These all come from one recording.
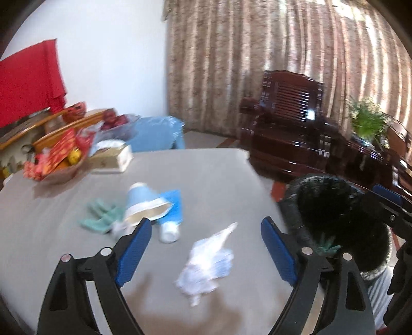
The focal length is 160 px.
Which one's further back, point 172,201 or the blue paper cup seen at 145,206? point 172,201
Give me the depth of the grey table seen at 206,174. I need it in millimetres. 412
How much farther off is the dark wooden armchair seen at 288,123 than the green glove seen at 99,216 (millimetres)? 1208
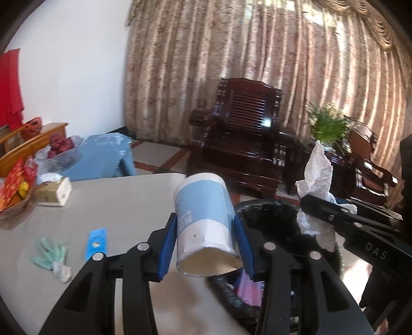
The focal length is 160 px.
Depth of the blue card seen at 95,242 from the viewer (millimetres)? 252
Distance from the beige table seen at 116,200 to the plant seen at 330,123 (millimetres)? 1583
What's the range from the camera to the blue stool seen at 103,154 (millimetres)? 622
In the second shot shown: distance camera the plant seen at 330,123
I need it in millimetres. 1027
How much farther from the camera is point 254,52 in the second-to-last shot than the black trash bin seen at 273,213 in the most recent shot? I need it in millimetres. 1019
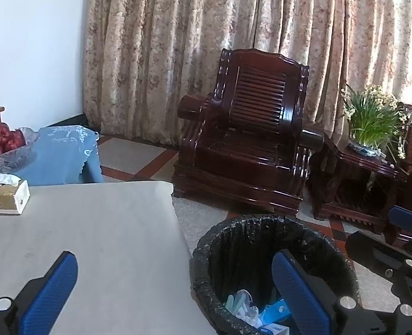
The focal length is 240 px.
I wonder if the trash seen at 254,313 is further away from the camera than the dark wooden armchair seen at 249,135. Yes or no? no
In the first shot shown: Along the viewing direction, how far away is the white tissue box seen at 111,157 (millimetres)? 382
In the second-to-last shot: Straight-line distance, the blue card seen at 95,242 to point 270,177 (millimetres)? 1179
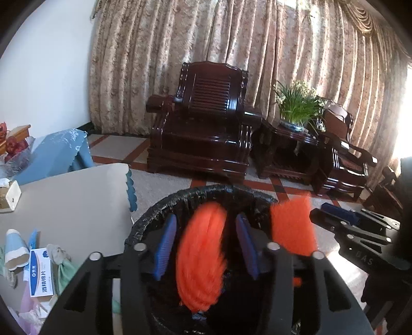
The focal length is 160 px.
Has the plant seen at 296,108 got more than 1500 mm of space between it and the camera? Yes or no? no
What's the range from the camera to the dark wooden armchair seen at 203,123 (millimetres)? 1432
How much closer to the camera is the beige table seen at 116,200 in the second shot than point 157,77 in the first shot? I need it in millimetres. 1607
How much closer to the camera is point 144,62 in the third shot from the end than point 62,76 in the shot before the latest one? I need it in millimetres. 395
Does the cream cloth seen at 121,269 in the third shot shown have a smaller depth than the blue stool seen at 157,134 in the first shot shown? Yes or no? yes
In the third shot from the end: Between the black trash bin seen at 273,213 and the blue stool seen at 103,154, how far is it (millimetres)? 731
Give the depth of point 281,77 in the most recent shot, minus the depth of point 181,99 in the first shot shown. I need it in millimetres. -750
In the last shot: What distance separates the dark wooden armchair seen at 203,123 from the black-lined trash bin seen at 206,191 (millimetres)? 1215
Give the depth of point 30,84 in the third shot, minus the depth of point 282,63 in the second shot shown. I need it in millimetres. 356
